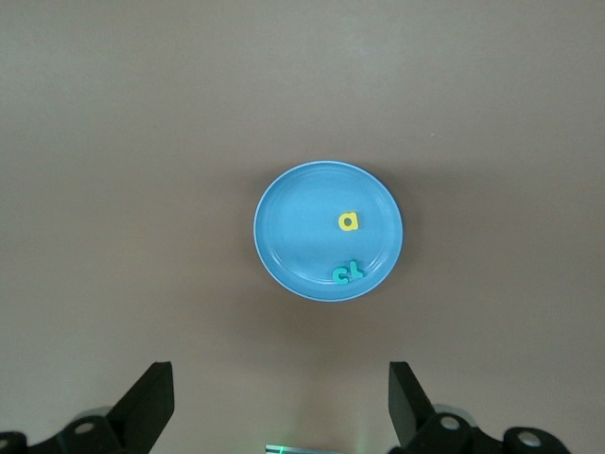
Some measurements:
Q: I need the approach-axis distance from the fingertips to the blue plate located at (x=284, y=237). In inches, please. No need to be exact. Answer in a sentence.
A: For the fingertips to be even with the blue plate located at (x=284, y=237), the arm must advance 14 inches.
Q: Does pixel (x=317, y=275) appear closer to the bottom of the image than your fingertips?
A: No.
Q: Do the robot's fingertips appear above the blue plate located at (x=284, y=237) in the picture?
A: No.
